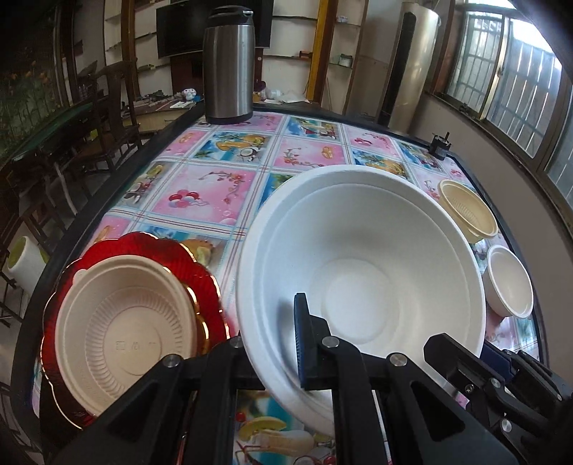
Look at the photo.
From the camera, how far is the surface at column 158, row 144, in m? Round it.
Around 0.39 meters
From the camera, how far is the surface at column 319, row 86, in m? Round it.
Around 1.77 meters
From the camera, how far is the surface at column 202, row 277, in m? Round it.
Around 0.17 meters
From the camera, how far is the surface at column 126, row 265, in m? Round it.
Around 0.16 meters
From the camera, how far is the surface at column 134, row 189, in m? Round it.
Around 0.29 meters
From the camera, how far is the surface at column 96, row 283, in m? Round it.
Around 0.15 meters
